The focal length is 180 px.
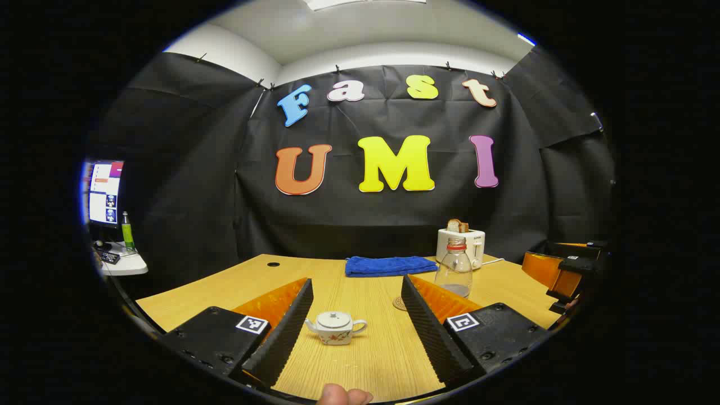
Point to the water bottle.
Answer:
[453, 268]

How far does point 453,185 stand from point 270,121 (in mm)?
1111

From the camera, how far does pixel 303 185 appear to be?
83.1 centimetres

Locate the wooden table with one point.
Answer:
[371,360]

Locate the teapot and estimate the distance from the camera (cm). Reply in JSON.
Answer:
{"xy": [336, 327], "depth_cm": 20.0}

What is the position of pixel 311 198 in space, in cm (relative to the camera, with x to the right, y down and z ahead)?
(-21.6, -4.0, 81.6)

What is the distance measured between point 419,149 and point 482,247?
54.5 centimetres

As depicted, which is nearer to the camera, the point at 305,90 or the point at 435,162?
the point at 435,162

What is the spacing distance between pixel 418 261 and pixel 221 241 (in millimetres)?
962

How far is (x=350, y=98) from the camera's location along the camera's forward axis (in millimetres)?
861

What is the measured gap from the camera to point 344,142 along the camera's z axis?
0.836 meters

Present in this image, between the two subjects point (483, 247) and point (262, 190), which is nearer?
point (483, 247)

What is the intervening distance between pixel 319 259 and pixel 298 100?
3.530 feet

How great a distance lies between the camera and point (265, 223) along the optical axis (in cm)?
83.9

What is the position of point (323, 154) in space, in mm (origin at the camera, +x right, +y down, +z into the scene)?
(-172, -293, 849)

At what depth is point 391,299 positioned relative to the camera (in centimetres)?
39.9

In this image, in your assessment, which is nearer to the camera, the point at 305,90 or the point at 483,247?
the point at 483,247

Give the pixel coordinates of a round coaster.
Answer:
(399, 304)

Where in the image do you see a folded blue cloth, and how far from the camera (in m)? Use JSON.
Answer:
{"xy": [390, 265], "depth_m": 0.604}

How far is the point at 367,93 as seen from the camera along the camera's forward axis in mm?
849

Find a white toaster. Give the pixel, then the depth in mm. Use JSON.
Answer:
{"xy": [472, 240], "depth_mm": 487}

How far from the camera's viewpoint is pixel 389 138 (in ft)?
2.601

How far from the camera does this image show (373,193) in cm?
77.9
